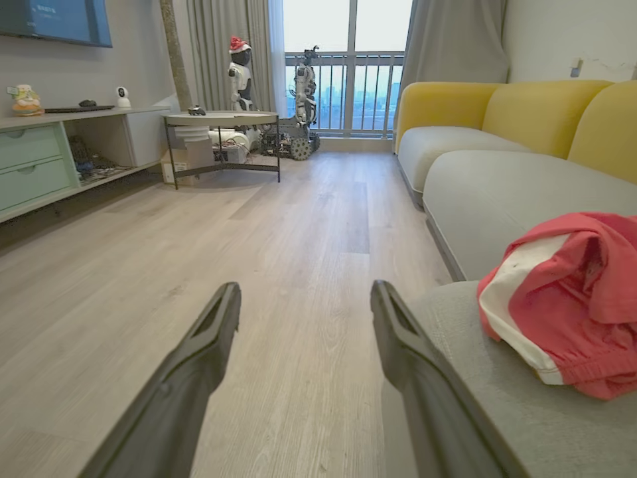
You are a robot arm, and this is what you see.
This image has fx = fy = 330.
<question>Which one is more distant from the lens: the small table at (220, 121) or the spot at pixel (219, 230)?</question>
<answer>the small table at (220, 121)</answer>
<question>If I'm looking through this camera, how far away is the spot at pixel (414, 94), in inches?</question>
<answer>104.9 inches</answer>
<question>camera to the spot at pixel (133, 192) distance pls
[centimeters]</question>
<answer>215.0 centimeters</answer>
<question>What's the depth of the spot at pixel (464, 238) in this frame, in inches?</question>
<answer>40.4 inches</answer>
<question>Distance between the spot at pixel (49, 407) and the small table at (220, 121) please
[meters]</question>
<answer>1.820 meters</answer>
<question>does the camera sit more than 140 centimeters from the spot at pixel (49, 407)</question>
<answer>no</answer>
